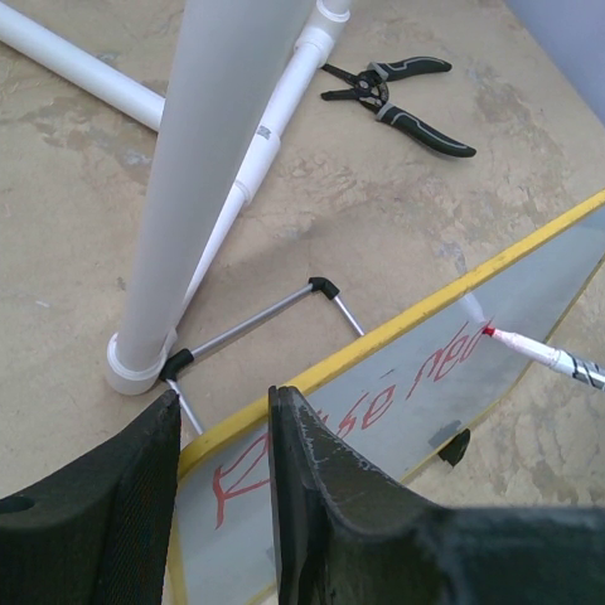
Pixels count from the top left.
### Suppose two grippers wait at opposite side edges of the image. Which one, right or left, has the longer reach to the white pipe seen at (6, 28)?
Right

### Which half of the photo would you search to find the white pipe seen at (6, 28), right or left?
Left

